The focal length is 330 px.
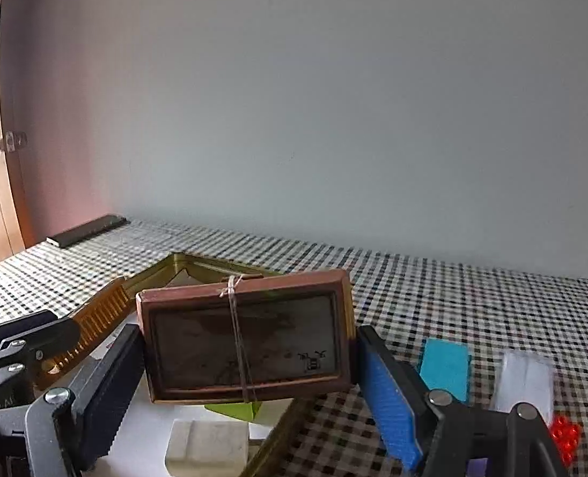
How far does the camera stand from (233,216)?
55.5 centimetres

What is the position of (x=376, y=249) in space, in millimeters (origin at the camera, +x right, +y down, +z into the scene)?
(124, 16, 482)

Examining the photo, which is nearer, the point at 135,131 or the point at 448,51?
the point at 448,51

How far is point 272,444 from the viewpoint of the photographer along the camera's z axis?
14.4 cm

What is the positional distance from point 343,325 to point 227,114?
0.47 meters

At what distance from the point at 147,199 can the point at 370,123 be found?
44.8 cm

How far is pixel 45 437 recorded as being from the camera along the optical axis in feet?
0.15

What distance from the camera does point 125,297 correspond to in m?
0.20

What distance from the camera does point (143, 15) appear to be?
47.1cm

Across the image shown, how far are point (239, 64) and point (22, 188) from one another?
688 millimetres

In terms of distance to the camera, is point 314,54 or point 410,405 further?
point 314,54

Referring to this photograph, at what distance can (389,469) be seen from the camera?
165 millimetres

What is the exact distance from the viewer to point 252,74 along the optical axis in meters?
0.46

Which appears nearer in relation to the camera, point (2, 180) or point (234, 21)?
point (234, 21)

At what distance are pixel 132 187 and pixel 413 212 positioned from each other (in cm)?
53.4

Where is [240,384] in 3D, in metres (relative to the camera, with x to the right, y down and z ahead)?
(-0.016, 0.048, 0.099)

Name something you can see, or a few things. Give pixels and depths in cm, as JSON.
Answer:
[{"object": "case", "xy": [246, 342], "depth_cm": 10.0}]

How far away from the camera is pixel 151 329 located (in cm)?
9.9
